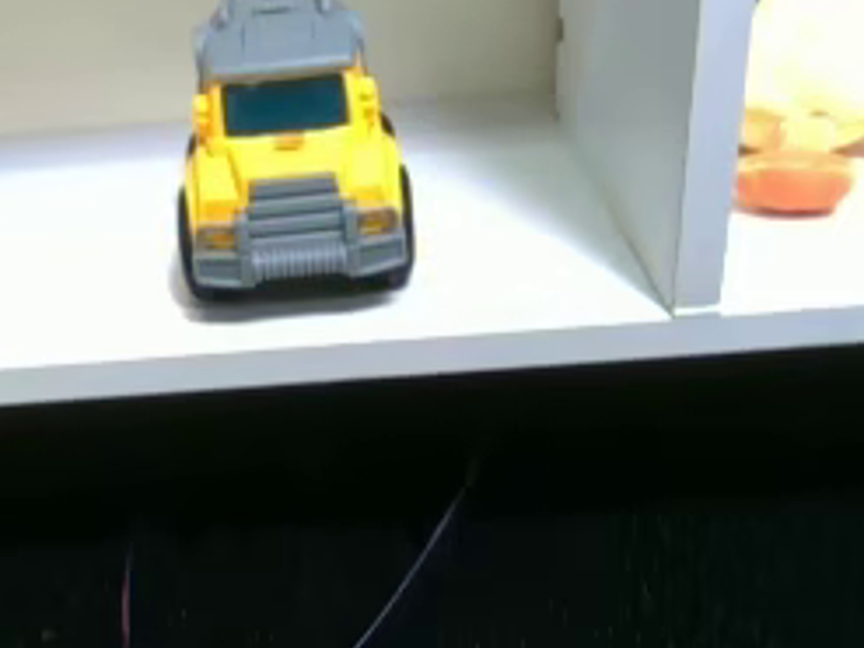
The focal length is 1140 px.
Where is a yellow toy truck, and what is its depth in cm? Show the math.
Position in the image: (299, 180)
Endpoints: (191, 143), (394, 131)
Size in pixels = sqrt((394 - 191)^2 + (143 - 131)^2) = 203 px
Physical size: about 5.0 cm
Depth = focal length * physical size / size in pixels = 1140 * 5.0 / 203 = 28.1 cm
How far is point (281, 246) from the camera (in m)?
0.273
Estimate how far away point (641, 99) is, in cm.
30.4
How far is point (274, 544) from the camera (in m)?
0.386
